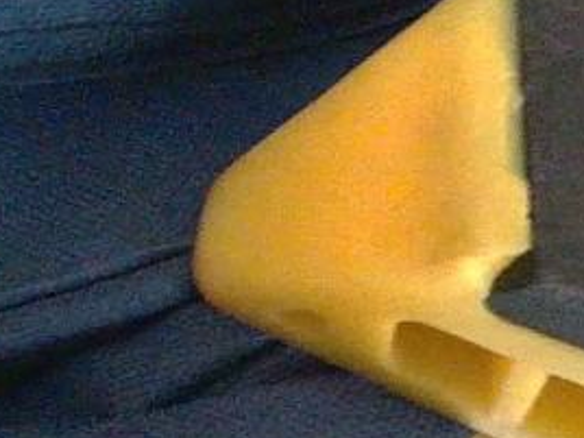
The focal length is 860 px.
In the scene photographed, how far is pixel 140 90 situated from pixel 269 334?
0.032 metres

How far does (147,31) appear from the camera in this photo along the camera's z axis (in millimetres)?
97

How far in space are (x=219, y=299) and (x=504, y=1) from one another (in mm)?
39

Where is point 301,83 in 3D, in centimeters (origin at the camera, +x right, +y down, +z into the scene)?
(0.1, -1.6, 10.5)

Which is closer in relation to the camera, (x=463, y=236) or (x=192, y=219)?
(x=463, y=236)

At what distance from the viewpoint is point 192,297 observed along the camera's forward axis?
0.088 m

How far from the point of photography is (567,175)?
0.063 m

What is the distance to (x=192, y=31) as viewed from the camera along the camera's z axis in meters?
0.100

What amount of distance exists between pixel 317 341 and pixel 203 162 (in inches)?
1.02

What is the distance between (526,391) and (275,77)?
0.051 m

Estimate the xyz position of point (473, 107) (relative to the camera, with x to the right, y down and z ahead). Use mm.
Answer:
(15, -9, 69)

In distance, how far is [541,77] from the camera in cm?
6.9

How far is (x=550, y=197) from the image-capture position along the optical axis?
62mm

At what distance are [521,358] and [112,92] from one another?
0.178 feet

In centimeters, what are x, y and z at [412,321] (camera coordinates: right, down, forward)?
(1.1, 0.9, 7.4)

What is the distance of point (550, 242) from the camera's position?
6.0 cm

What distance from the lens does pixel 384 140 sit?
75mm

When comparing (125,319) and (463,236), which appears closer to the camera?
(463,236)

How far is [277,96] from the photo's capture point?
10.2cm
